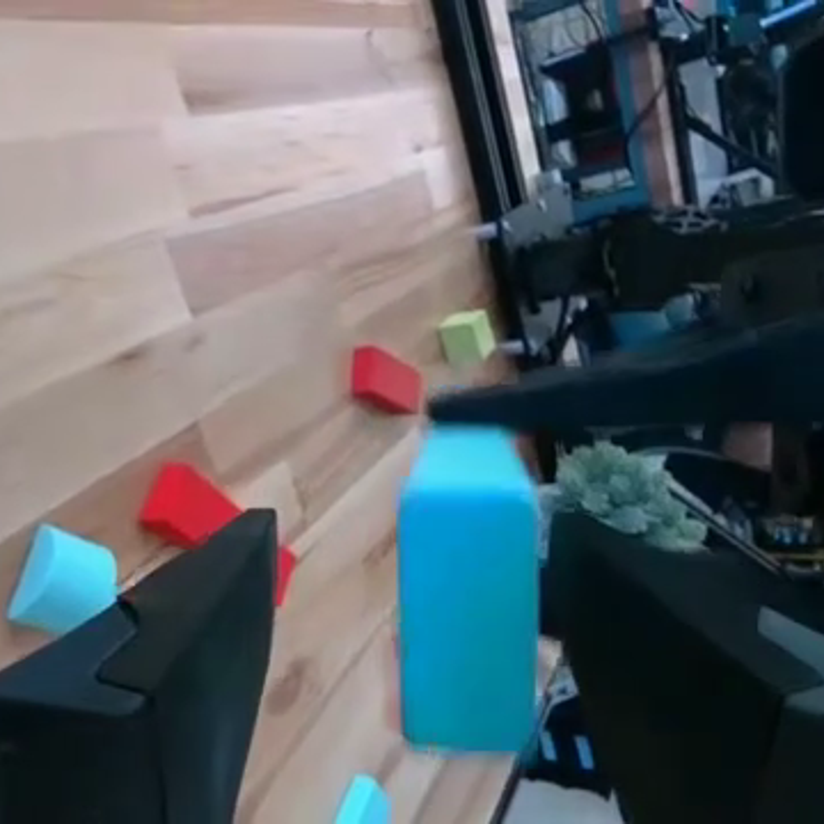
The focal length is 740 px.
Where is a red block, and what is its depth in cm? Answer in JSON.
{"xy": [188, 511], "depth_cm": 32.5}
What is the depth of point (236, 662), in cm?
7.8
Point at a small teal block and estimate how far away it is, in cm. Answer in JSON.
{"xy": [67, 575], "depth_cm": 27.0}
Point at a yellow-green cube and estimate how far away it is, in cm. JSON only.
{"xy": [470, 342], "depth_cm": 56.9}
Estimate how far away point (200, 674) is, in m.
0.065
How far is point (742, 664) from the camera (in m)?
0.064
